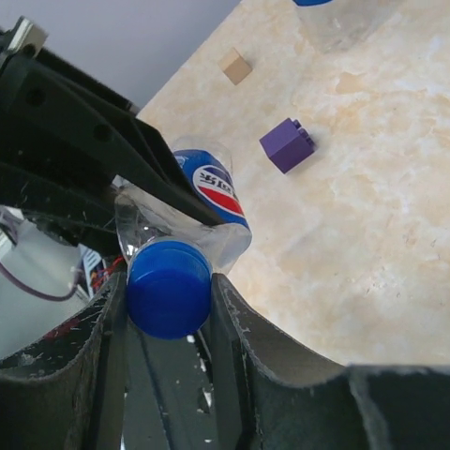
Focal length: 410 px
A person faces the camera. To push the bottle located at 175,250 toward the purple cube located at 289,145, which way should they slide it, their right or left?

left

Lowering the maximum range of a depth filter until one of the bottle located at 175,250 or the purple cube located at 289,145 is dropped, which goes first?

the purple cube

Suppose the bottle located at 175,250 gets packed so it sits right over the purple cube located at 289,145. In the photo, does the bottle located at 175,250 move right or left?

right

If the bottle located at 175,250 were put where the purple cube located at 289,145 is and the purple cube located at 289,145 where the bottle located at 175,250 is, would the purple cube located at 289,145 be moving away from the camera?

no

